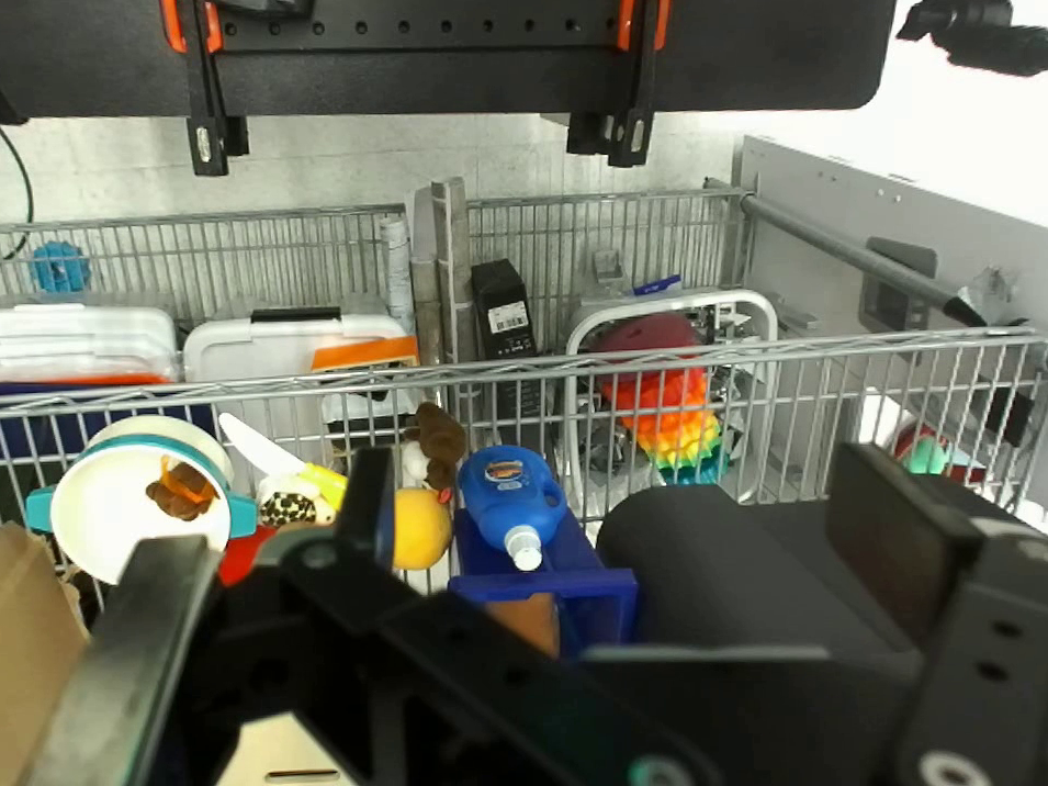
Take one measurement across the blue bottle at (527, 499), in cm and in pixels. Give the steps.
Physical span ≈ 7.0 cm
Opposite edges: (477, 526), (557, 483)
Span in the image = √((557 - 477)² + (526 - 483)²) = 91 px
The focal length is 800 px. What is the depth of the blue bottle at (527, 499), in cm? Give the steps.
Distance = focal length · physical span / span in the image = 800 · 7.0 / 91 = 61.5 cm
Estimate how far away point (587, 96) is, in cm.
51.8
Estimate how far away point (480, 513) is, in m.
0.604
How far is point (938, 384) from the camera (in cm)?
74.7
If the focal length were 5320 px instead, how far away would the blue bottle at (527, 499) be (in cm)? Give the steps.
Distance = focal length · physical span / span in the image = 5320 · 7.0 / 91 = 409.2 cm
